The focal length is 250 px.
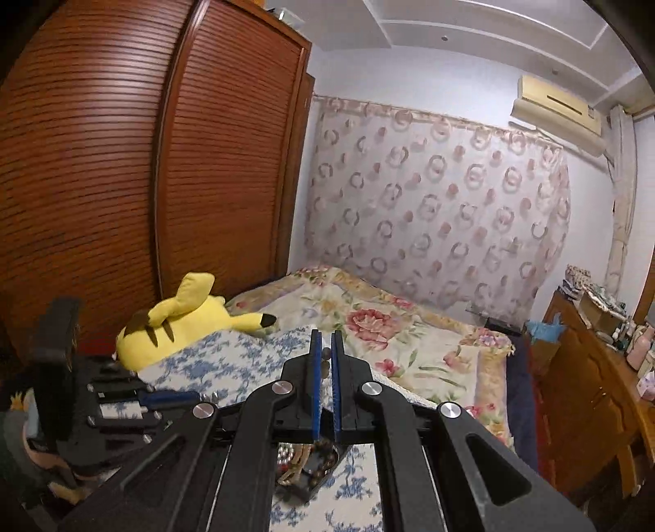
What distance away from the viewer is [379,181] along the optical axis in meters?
1.96

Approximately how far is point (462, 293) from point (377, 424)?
213.7 centimetres

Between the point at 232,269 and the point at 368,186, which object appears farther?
the point at 368,186

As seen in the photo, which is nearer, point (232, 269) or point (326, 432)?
point (326, 432)

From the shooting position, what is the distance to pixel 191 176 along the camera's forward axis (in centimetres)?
79.7

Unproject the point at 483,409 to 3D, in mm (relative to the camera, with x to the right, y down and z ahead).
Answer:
(575, 490, 696)

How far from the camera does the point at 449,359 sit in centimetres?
98.6

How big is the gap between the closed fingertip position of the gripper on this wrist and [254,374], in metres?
0.38

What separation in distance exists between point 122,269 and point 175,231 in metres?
0.25

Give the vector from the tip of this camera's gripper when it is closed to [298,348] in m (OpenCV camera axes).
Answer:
(-0.096, 0.208, 0.703)

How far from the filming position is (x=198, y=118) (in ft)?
2.33

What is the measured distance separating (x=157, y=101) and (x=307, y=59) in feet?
2.96

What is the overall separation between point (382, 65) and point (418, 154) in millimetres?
936

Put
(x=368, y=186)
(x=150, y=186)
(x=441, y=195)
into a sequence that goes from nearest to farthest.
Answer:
1. (x=150, y=186)
2. (x=441, y=195)
3. (x=368, y=186)

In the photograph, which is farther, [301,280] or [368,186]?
[368,186]

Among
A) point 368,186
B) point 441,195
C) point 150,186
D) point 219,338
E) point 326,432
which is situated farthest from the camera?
point 368,186

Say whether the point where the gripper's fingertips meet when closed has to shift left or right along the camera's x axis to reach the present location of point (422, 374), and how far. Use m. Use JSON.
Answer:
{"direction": "right", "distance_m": 0.378}

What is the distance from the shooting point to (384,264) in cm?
214.3

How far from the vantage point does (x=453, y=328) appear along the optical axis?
1.22 m

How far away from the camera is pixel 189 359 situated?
0.44 meters

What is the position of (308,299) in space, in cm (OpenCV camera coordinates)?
(-8.6, 11.8, 125.4)

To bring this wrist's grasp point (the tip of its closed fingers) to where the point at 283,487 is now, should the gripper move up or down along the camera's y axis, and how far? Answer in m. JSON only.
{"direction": "down", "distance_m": 0.246}

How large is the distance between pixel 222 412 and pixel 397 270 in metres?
2.13

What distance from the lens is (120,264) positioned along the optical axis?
26.41 inches

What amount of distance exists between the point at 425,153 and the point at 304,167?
3.581ft

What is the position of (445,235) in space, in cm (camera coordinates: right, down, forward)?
(94.8, -32.7, 183.5)

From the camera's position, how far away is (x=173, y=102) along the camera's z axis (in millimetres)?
587
